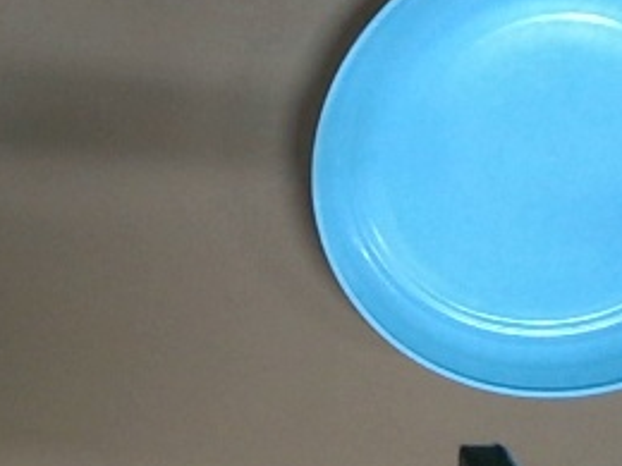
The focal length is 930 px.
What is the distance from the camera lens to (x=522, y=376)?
0.404 metres

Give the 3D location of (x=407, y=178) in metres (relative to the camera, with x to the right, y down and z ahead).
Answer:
(0.039, -0.023, 0.382)

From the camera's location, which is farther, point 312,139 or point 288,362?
point 288,362

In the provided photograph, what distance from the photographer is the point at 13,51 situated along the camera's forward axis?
1.192 ft

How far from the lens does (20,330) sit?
1.371 ft

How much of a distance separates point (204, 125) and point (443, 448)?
0.189 m

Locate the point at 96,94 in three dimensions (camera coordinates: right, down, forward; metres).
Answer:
(-0.088, -0.057, 0.371)

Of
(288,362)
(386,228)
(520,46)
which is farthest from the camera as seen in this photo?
(288,362)

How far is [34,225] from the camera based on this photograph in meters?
0.396

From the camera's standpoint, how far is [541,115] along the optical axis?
1.222 feet

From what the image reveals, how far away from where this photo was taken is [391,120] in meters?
0.370

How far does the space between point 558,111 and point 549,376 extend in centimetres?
11.3

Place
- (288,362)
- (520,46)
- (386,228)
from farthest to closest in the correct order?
(288,362) > (386,228) > (520,46)

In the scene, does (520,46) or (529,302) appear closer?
(520,46)

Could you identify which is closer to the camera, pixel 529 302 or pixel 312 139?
pixel 312 139

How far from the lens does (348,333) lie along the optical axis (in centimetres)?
41.9

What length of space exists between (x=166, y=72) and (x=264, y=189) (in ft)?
0.211

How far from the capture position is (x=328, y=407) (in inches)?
17.14

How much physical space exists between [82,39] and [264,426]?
0.645 ft

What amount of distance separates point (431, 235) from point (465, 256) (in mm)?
17

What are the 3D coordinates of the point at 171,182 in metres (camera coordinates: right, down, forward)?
(-0.059, -0.021, 0.388)

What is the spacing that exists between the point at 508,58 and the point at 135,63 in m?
0.148

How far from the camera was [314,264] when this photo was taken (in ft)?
1.327
